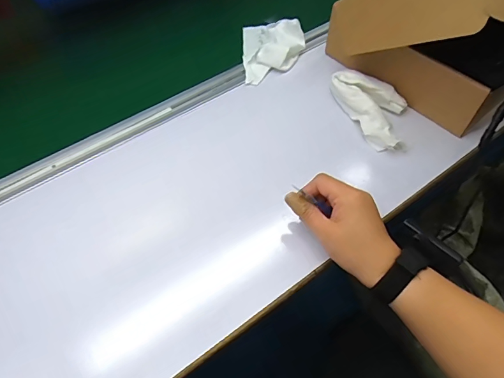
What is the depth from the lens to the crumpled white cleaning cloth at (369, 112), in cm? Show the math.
Edges: (337, 71), (397, 147)
Physical size across the line of sight ≈ 13.8 cm
Size in pixels = √((397 − 337)² + (147 − 71)²) = 97 px
Focal length ≈ 380 px
Depth = focal length × physical size ÷ size in pixels = 380 × 13.8 ÷ 97 = 54.1 cm
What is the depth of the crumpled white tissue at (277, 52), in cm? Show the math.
Edges: (257, 26), (257, 85)
Physical size across the line of sight ≈ 9.8 cm
Size in pixels = 85 − 26 = 59 px
Depth = focal length × physical size ÷ size in pixels = 380 × 9.8 ÷ 59 = 63.1 cm
